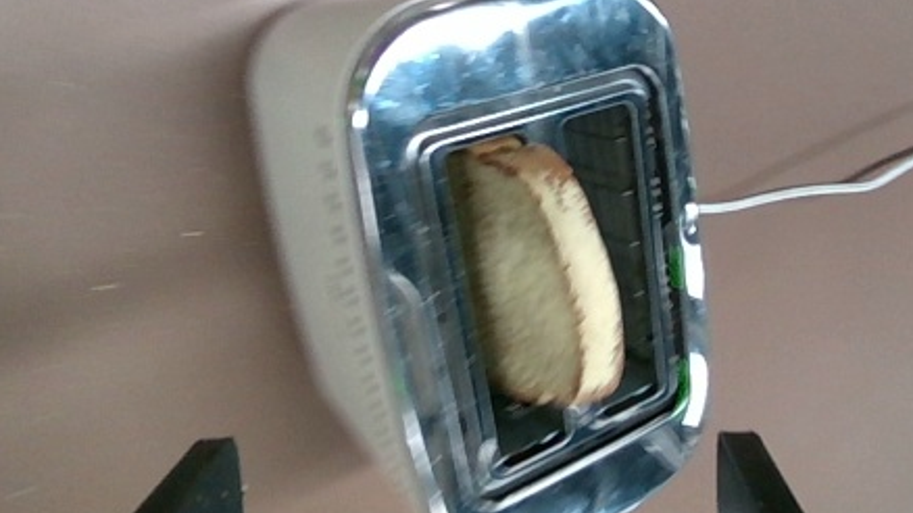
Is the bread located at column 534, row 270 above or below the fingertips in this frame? above
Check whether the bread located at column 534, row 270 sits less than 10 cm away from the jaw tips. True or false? false
